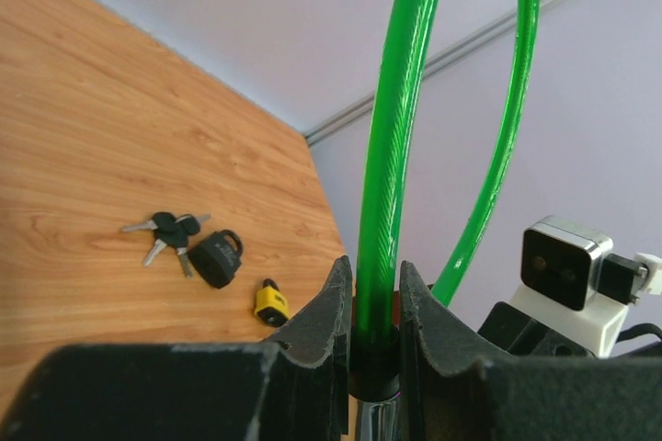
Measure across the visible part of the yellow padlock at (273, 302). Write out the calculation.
Real size ≈ 4.2 cm
Edges: (255, 302), (287, 302)
Size in pixels = 287 - 255 = 32 px
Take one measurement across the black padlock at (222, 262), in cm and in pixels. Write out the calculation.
Real size ≈ 5.5 cm
Edges: (206, 238), (233, 277)
Size in pixels = √((233 - 206)² + (277 - 238)²) = 47 px
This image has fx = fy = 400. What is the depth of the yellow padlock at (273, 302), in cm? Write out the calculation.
Distance from the camera = focal length × real size / size in pixels = 400 × 4.2 / 32 = 52.5 cm
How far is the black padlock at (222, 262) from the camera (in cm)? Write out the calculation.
Distance from the camera = focal length × real size / size in pixels = 400 × 5.5 / 47 = 46.8 cm
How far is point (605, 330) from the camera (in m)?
0.206
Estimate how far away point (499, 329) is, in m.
0.211
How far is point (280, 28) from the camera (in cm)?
68.5
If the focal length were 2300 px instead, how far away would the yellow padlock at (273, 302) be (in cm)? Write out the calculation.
Distance from the camera = focal length × real size / size in pixels = 2300 × 4.2 / 32 = 301.9 cm
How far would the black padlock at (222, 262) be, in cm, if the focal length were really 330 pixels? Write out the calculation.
Distance from the camera = focal length × real size / size in pixels = 330 × 5.5 / 47 = 38.6 cm
